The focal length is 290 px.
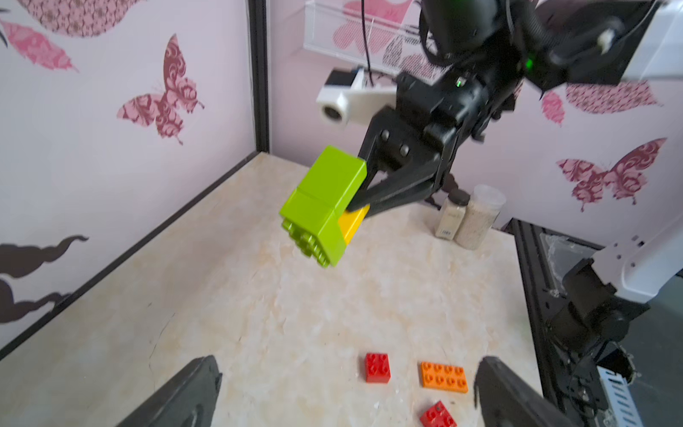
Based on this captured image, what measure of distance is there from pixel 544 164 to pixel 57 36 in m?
0.896

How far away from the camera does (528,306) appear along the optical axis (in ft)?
1.798

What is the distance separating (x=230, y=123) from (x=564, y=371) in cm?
82.8

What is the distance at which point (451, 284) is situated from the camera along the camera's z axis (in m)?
0.562

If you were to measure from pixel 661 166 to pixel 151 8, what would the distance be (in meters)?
1.016

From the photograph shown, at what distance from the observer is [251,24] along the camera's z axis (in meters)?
0.691

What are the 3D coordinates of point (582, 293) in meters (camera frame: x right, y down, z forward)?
(0.366, 0.114, 0.434)

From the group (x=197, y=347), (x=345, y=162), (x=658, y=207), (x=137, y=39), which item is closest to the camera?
(x=345, y=162)

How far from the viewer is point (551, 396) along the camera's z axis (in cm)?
42.7

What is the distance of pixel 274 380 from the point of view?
15.40 inches

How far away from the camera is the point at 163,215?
1.978 feet

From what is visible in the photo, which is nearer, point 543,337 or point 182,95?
point 543,337

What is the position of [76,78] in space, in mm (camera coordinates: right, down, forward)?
(-373, -177, 398)

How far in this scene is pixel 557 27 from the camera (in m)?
0.214

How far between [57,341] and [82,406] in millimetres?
104

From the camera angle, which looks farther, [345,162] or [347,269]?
[347,269]

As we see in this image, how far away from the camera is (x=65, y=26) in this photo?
37.3cm

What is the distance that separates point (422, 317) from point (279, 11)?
2.336ft

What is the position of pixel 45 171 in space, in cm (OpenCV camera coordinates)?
(-41.1, -5.4, 39.3)

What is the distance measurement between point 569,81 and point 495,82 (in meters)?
0.051

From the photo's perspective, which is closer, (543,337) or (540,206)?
(543,337)

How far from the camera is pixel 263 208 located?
0.650 m

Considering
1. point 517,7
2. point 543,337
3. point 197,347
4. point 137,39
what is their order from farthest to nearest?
point 543,337
point 137,39
point 197,347
point 517,7
